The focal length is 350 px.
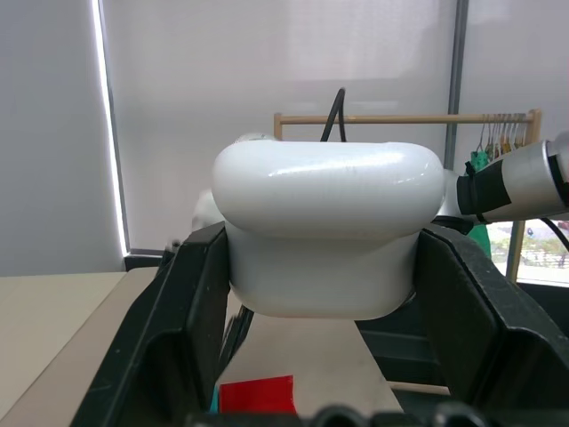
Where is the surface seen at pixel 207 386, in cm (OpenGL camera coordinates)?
(-1.5, -3.4, -7.0)

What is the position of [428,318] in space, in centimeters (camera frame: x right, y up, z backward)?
(3.6, -2.6, -8.7)

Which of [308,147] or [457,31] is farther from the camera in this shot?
[457,31]

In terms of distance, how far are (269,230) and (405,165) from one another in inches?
1.32

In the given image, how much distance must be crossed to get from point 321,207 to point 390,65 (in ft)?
3.589

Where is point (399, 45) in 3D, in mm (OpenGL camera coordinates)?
(334, 494, -1011)

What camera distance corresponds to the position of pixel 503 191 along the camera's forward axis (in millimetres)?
316

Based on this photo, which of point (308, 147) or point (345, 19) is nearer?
point (308, 147)

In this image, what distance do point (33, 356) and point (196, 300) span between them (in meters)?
0.496

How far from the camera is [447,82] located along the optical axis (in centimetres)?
102.2

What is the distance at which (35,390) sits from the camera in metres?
0.370

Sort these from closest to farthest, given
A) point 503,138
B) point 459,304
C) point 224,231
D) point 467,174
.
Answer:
point 459,304 → point 224,231 → point 467,174 → point 503,138

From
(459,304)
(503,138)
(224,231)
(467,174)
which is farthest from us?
(503,138)

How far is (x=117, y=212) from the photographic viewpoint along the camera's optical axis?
1228 mm

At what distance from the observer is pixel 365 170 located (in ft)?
0.250

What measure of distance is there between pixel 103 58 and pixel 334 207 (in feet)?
4.287

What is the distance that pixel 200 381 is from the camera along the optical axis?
0.219 ft

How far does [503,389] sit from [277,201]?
0.055 meters

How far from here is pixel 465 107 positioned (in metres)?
1.011

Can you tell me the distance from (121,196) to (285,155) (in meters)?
1.299

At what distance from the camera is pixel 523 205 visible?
1.013ft

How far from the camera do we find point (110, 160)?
118.8 centimetres
